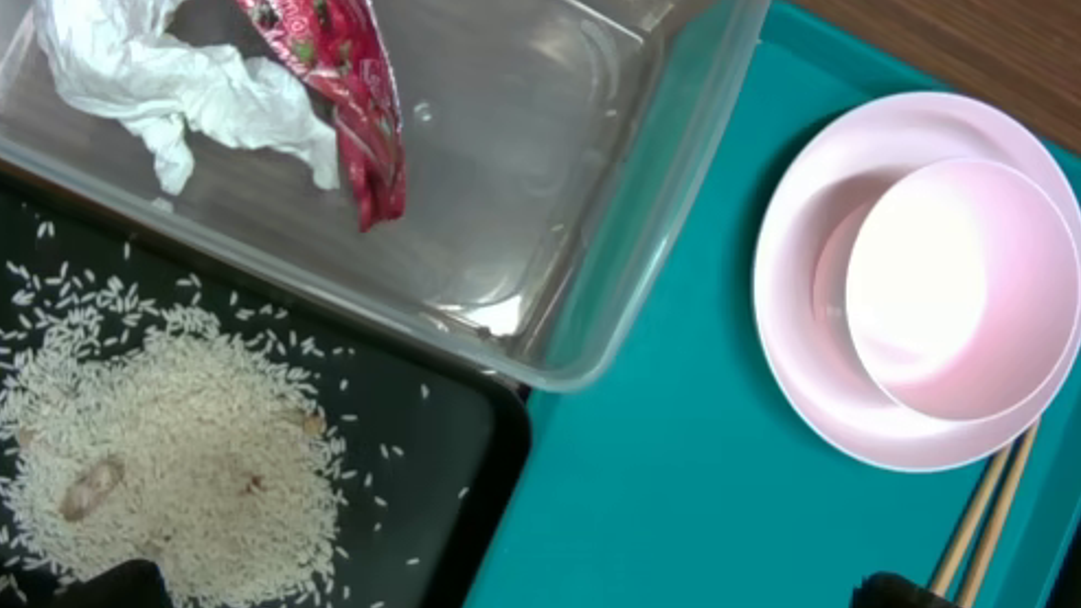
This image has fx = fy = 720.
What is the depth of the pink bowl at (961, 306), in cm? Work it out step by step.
Real size ≈ 12.2 cm
Edges: (962, 159), (962, 420)
Apparent size = 420 − 159 = 261 px
Distance = focal length × real size / apparent size = 720 × 12.2 / 261 = 33.7 cm
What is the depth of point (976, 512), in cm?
37.7
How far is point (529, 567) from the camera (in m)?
0.345
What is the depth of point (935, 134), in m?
0.354
